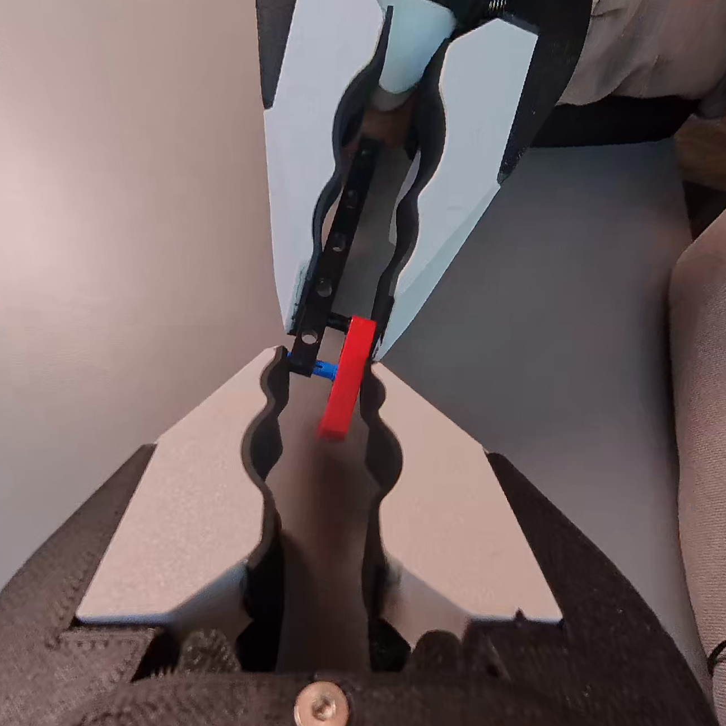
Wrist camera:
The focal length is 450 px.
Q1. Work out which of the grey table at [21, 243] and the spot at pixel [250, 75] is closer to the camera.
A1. The grey table at [21, 243].

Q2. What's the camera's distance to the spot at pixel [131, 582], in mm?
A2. About 62 millimetres.

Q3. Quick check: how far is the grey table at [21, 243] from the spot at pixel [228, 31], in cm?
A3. About 17.4 centimetres.

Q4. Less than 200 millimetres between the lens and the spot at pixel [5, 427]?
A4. Yes.

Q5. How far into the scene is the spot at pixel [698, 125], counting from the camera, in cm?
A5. About 35.5 centimetres.

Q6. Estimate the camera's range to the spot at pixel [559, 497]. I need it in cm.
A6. About 17.9 centimetres.

